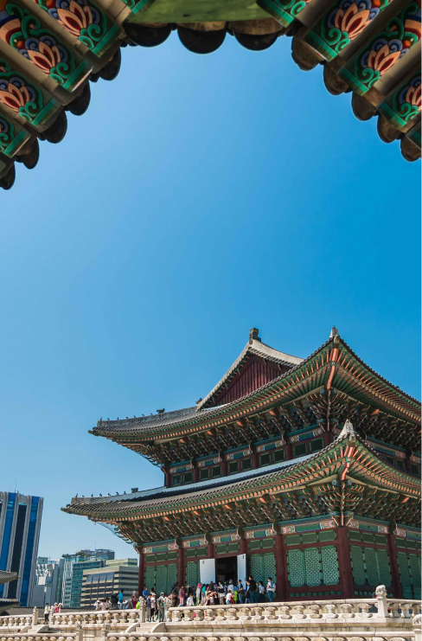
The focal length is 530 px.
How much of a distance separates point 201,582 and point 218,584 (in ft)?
5.65

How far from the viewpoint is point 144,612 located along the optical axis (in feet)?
66.3

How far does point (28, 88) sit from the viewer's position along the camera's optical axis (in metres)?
4.15

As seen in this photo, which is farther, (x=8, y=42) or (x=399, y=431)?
(x=399, y=431)

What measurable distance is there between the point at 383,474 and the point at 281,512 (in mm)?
4751

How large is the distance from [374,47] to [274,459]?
22.8m

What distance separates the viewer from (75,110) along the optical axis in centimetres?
450

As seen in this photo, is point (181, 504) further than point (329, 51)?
Yes

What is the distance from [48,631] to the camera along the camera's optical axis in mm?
23219

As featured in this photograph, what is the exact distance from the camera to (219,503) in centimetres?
2288

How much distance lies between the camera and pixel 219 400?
30.8 metres

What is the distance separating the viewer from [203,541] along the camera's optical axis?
2512 centimetres

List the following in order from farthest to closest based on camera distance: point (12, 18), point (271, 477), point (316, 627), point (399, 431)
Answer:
point (399, 431), point (271, 477), point (316, 627), point (12, 18)

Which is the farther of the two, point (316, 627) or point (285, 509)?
point (285, 509)

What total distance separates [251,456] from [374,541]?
6974mm

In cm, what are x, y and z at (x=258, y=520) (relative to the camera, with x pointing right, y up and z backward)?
(209, -868, -2303)

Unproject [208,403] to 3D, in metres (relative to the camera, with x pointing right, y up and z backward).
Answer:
(-0.13, -4.87, -31.06)

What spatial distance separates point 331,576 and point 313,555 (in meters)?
1.07

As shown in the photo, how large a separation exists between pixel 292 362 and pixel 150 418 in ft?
39.4

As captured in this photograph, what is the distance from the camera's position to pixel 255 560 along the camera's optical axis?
2297 cm

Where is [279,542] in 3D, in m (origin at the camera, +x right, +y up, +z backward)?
(2.86, -9.25, -22.06)

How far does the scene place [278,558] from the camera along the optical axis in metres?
21.9

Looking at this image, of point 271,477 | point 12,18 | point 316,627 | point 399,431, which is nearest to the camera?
point 12,18
